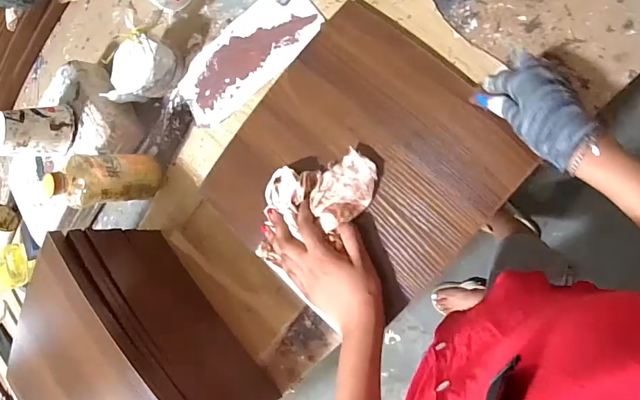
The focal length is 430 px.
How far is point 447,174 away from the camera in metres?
0.477

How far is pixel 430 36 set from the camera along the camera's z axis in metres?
0.501

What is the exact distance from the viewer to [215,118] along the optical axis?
609 mm

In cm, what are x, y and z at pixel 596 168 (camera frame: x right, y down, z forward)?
(24.2, -3.8, 32.4)

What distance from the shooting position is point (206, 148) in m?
0.616

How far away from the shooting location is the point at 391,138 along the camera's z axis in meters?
0.501

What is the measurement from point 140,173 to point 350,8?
37.2 centimetres

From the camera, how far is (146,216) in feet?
2.191

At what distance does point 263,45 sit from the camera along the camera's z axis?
58.6 centimetres

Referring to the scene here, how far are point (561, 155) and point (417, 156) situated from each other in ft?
0.606

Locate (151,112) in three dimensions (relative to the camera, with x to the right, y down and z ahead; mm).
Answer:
(-280, -151, 659)

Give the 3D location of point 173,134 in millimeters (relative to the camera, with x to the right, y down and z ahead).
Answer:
(-232, -108, 644)

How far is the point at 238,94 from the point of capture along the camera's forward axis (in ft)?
1.954

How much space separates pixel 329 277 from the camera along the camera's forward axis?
0.477 metres
